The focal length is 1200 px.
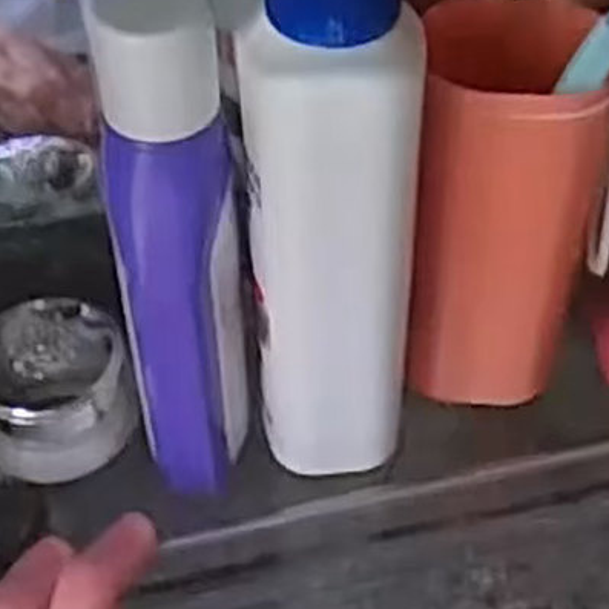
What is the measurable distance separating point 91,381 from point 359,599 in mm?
355

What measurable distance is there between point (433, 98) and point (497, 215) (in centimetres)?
5.4

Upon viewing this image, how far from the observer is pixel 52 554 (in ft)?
1.24

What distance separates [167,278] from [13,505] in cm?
13.0

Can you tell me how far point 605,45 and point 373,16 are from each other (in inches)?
2.71

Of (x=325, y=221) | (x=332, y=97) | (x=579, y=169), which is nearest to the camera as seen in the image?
(x=332, y=97)

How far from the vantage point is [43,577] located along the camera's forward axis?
374 millimetres

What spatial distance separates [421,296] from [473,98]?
0.294ft

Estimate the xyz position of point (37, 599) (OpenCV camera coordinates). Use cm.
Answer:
(-7.9, 8.7, 37.1)

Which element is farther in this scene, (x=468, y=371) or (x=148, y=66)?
(x=468, y=371)

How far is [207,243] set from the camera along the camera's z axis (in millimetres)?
345

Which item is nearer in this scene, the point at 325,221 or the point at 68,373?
the point at 325,221

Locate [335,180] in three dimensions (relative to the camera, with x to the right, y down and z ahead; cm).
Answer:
(0.8, -3.3, 32.3)

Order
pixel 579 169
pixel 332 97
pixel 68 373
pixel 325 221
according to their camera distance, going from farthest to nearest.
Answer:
pixel 68 373, pixel 579 169, pixel 325 221, pixel 332 97

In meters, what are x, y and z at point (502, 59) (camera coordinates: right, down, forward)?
(0.062, -0.077, 0.371)

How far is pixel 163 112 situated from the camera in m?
0.32

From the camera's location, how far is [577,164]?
36.5 centimetres

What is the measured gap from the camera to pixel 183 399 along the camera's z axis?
0.39m

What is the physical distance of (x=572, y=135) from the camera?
353 millimetres

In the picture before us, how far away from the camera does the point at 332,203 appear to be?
1.079 feet

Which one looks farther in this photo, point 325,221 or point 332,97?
point 325,221

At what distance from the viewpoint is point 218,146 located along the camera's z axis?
33.6cm

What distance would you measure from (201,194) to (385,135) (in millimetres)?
56
